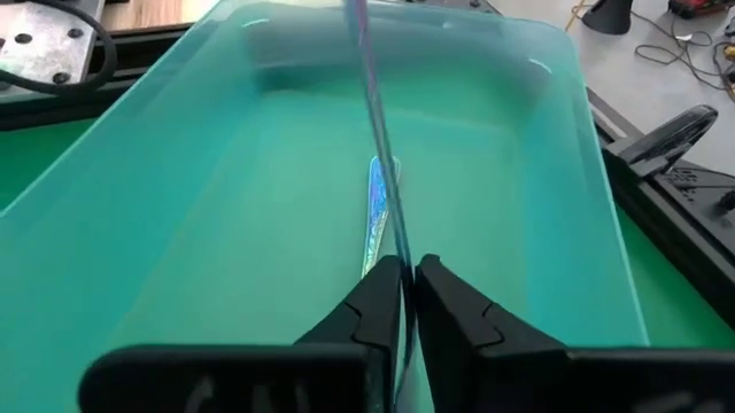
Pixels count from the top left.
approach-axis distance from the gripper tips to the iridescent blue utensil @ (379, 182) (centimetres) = 11
